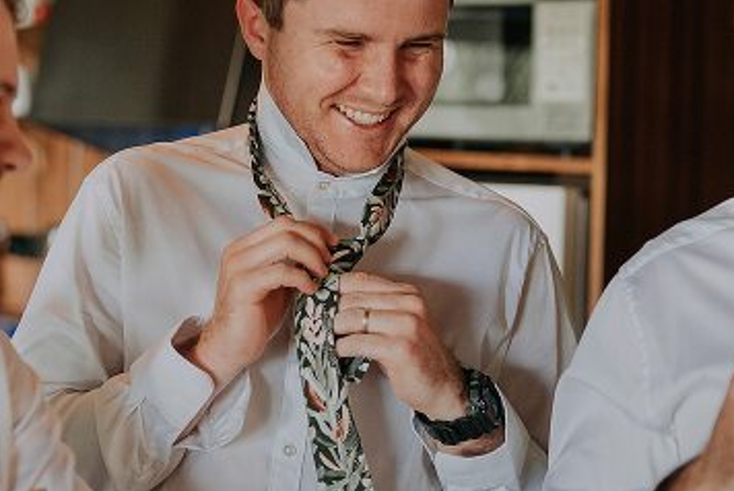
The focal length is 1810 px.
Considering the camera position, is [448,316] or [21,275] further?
[21,275]

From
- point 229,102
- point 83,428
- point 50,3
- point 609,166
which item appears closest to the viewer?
point 83,428

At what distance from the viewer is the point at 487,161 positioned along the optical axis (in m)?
3.78

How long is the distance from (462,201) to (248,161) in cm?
26

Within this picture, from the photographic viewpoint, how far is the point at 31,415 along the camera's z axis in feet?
5.31

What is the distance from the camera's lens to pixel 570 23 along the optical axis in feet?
11.9

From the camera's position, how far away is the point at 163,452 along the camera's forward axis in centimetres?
192

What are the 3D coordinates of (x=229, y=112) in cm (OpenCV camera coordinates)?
(-34, -33, 456)

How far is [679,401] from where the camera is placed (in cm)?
169

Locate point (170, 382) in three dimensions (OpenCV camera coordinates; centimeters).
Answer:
(-21, 14, 188)

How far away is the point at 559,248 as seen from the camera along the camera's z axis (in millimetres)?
3471

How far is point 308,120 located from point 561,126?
5.60 feet

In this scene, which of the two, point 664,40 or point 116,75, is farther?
point 116,75

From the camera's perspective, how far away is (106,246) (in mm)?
2094

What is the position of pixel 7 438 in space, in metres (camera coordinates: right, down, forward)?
(-0.32, 0.17, 1.58)

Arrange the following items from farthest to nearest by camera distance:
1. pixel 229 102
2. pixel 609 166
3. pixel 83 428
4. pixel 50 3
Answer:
1. pixel 50 3
2. pixel 229 102
3. pixel 609 166
4. pixel 83 428

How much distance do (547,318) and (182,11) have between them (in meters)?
2.84

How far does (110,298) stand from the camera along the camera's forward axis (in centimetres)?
210

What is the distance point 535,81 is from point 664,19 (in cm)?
28

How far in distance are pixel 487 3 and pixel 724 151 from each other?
22.8 inches

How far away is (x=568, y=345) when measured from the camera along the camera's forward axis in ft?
7.04

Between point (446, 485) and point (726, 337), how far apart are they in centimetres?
42

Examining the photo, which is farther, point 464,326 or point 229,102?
point 229,102
